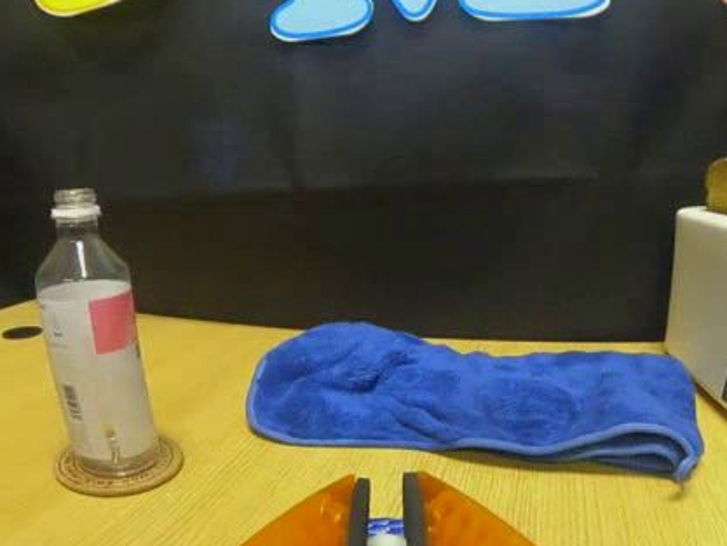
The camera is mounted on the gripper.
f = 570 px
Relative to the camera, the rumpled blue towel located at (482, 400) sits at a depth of 38.4 cm.
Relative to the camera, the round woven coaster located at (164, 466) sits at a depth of 33.1 cm.
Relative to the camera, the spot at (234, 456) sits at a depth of 35.5 cm.
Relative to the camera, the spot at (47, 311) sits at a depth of 29.3 cm.
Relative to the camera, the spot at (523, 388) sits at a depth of 39.3 cm.
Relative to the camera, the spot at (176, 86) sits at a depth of 60.3 cm.
